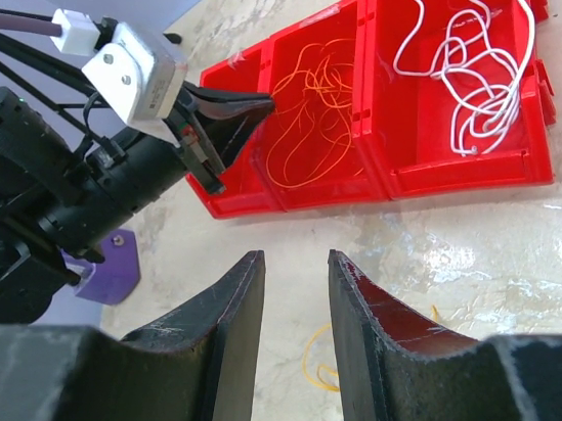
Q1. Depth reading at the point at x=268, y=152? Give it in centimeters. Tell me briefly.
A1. Around 39.3 centimetres.

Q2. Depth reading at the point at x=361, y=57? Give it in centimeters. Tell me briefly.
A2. Around 33.0 centimetres.

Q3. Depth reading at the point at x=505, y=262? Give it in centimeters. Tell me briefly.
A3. Around 29.1 centimetres.

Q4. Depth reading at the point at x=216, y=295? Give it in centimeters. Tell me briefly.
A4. Around 9.9 centimetres.

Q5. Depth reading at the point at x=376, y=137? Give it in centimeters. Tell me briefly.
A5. Around 30.8 centimetres.

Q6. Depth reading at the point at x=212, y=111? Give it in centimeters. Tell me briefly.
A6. Around 31.1 centimetres.

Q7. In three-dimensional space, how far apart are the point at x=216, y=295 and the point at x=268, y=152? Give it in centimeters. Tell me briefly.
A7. Straight line: 30.4 centimetres.

